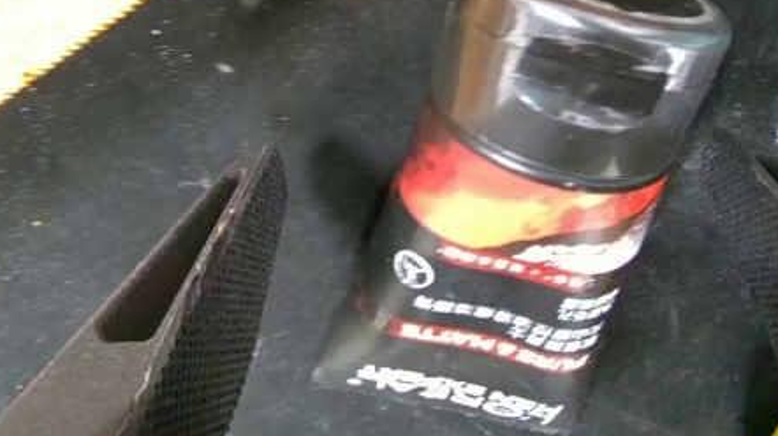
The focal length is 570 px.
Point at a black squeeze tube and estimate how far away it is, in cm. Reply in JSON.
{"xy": [587, 44], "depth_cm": 8.3}
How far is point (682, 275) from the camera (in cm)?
14.8
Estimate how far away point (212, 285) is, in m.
0.089
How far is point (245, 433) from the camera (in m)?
0.172
